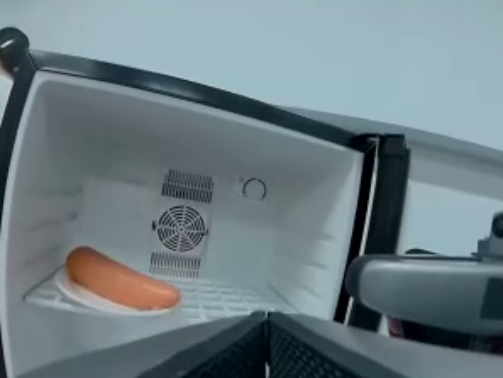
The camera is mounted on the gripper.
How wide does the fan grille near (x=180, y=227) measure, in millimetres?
Approx. 85 mm.

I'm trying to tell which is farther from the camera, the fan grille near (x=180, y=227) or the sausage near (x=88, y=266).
The fan grille.

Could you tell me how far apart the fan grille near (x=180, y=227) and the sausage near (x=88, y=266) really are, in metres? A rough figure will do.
Approx. 0.18 m.

